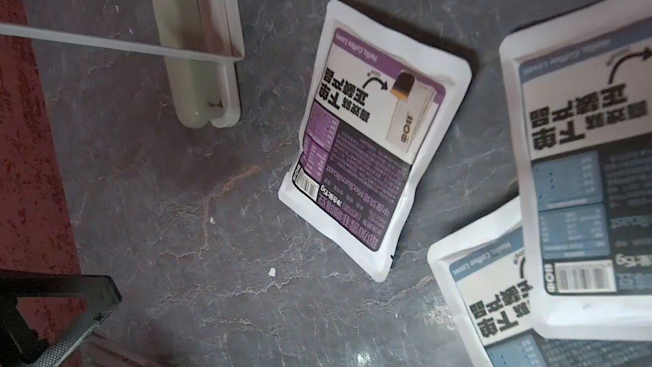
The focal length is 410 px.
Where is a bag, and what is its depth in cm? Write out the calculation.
Location: (387, 90)
Endpoints: (318, 230), (403, 35)
Span in the image = √((403 − 318)² + (230 − 35)²) = 213 px
Physical span ≈ 11.9 cm
Depth = focal length × physical span ÷ span in the image = 410 × 11.9 ÷ 213 = 22.9 cm
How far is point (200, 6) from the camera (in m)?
0.293
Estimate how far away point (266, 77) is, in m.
0.286
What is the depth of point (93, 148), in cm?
47.0
